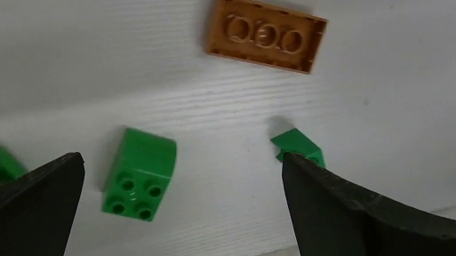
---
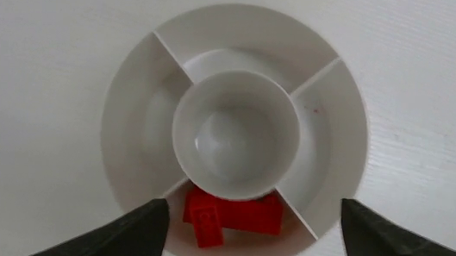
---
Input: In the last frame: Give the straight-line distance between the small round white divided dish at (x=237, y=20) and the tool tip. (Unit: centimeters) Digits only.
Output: 11.2
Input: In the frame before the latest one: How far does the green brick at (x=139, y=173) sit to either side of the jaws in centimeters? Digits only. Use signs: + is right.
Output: -2.4
